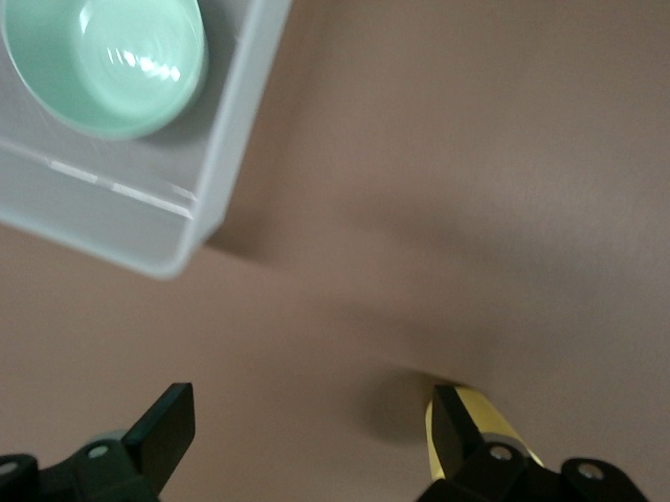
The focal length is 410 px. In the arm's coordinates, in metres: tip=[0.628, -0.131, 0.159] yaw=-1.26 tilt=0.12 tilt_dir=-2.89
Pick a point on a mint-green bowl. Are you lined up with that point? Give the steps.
Mint-green bowl: at (115, 67)
Going straight down, the gripper lands at: (326, 290)
Offset right in the image ≈ -0.146 m
Offset up in the image ≈ 0.170 m
Image right, in the arm's axes = (cos(yaw), sin(yaw)) = (cos(-1.26), sin(-1.26)) = (0.306, -0.952)
Image up, in the arm's axes = (-sin(yaw), cos(yaw)) = (0.952, 0.306)
Move = offset right × image right + offset up × image up = -0.146 × (0.306, -0.952) + 0.170 × (0.952, 0.306) = (0.117, 0.191) m
Target = tip + move = (0.628, -0.131) + (0.117, 0.191) = (0.745, 0.060) m
Distance to move = √(0.117² + 0.191²) = 0.224 m
Lined up (within 0.02 m)? 0.224 ≥ 0.02, so no
